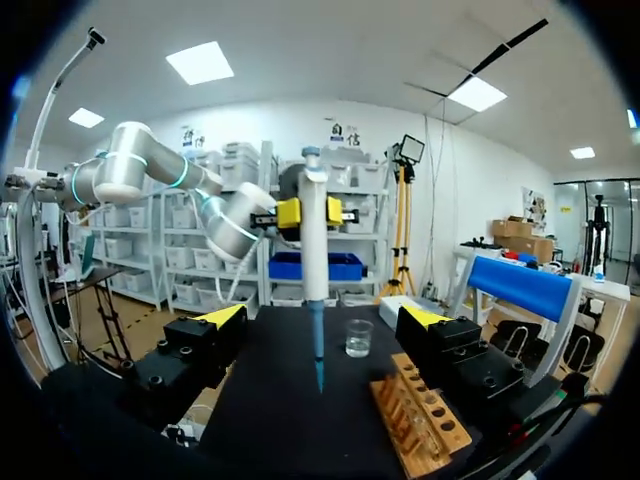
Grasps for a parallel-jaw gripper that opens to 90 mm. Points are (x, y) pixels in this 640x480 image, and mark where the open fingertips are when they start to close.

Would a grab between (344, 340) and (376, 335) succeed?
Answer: Yes

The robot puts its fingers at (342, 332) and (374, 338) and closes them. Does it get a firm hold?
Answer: Yes

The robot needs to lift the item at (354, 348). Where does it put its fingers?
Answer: [[341, 334], [375, 337]]

